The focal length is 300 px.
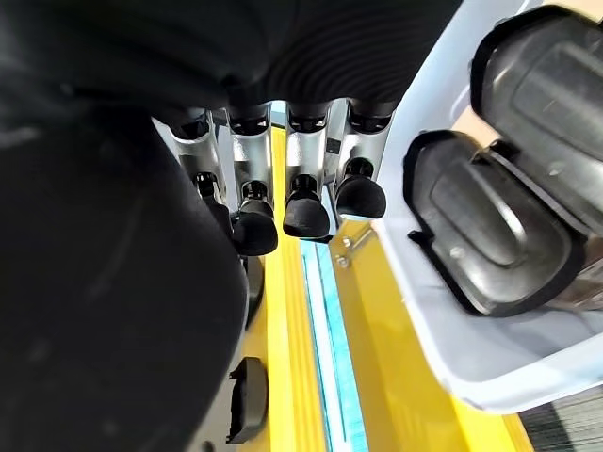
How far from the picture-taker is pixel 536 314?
11.86 inches

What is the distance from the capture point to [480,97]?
33.2cm

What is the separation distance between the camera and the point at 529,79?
11.22 inches

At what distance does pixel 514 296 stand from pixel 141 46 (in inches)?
14.10

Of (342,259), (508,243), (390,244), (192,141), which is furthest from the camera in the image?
(342,259)

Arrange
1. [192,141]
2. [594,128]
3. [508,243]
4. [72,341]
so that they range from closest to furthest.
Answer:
[72,341], [192,141], [594,128], [508,243]

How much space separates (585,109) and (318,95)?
306mm

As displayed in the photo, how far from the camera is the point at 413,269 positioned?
36.4 centimetres

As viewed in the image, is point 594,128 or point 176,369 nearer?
point 176,369

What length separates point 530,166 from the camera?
0.940 feet

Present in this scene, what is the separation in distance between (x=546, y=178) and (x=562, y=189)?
18mm

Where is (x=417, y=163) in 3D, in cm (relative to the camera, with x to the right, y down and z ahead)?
(17.5, -10.4, 40.2)

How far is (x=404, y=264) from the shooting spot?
367 millimetres

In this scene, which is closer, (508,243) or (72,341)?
(72,341)

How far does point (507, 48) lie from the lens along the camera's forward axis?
304 millimetres

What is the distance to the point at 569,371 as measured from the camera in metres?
0.211

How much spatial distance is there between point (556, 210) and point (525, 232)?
0.032 metres

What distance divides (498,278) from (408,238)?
11.0cm

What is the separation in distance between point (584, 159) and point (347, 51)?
0.304 m

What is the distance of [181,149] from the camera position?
150 millimetres

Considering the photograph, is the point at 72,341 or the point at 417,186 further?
the point at 417,186

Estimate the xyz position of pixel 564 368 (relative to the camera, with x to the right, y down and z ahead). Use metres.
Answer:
(0.199, 0.092, 0.213)

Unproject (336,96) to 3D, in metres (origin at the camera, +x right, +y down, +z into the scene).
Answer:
(0.012, -0.036, 0.074)
